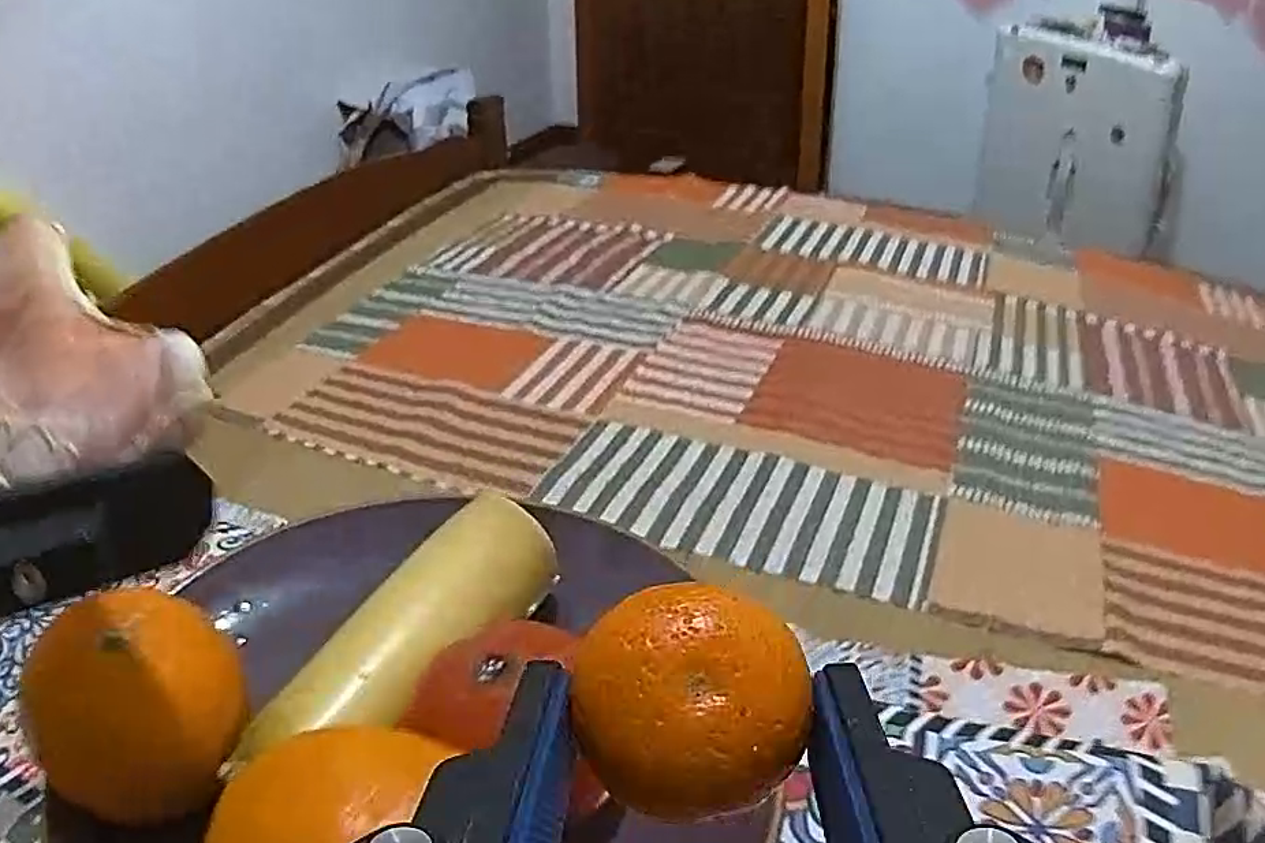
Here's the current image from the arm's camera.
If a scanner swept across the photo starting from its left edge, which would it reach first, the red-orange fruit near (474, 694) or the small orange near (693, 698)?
the red-orange fruit
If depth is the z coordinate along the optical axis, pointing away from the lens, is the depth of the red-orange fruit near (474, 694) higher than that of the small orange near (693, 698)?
yes
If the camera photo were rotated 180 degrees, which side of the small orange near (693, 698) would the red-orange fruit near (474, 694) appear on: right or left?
right
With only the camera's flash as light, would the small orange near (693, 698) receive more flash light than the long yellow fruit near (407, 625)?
yes
